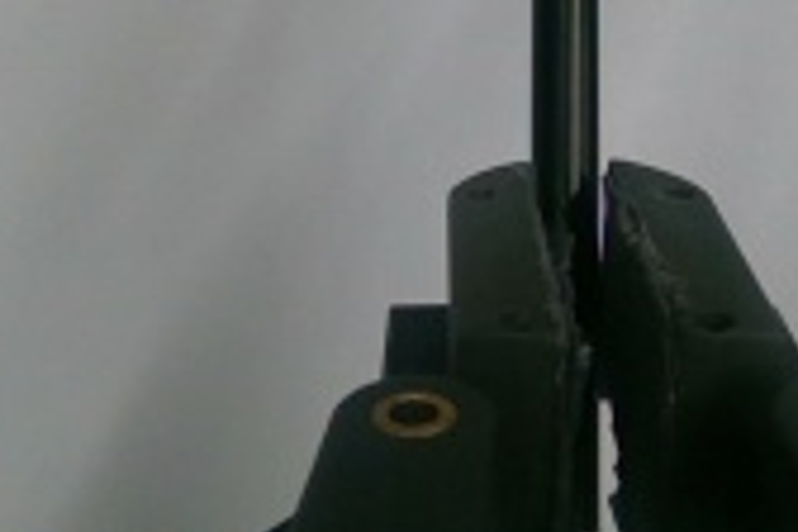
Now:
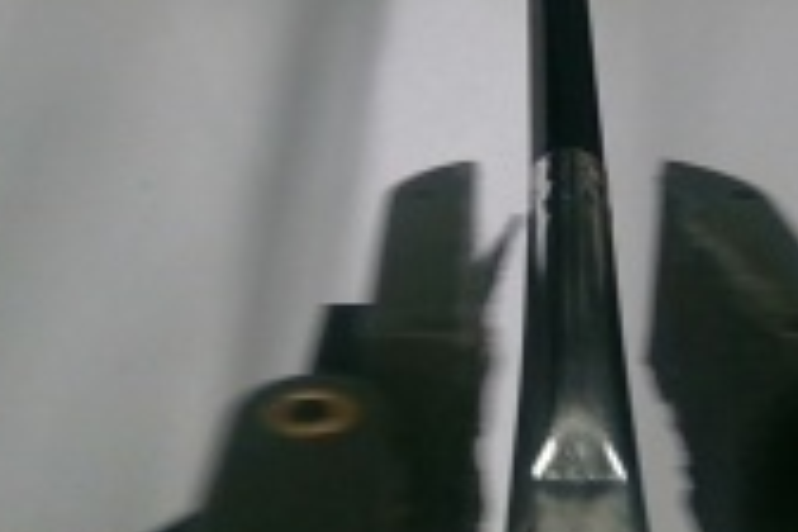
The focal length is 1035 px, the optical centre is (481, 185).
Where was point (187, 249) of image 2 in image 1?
[655, 110]
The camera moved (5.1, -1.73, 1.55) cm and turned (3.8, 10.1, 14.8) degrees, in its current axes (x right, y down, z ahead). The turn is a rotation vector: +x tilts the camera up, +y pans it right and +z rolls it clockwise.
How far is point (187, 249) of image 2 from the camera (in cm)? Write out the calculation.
Match in image 1: (655, 110)
Lens distortion: small
With the camera's turn undone = (655, 110) rotated by (-3.8, -10.1, -14.8) degrees = (457, 161)
Shift in x = 457 - 187 = 270 px
Pixels from centre = 457 - 481 = -24 px
Depth = (focal length × move right - pixels from centre × move ahead) / shift = (1035 × 5.1 - (-24) × 1.55) / 270 = (5278.5 - (-37.2)) / 270 = 5315.7 / 270 = 19.7 cm
